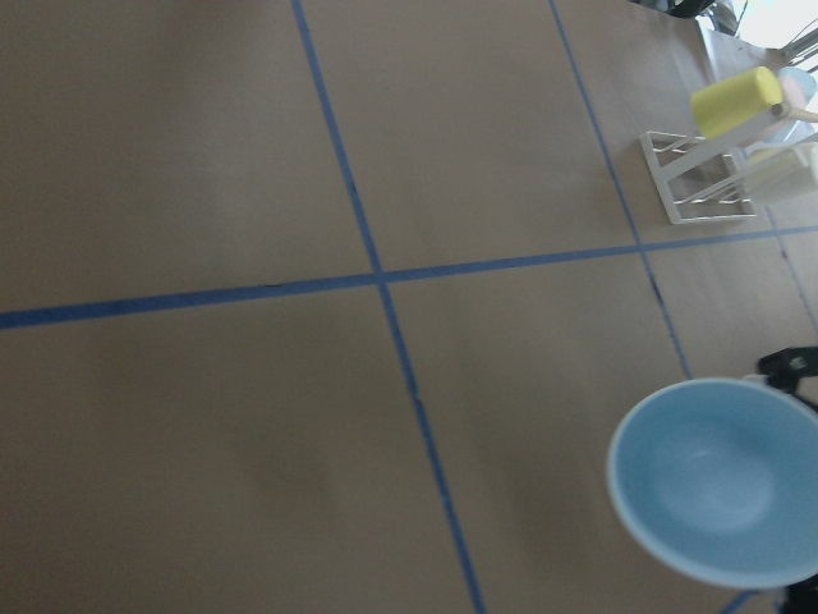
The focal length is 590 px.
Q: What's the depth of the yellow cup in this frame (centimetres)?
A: About 71.8 cm.
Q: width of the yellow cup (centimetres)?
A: About 5.7 cm.
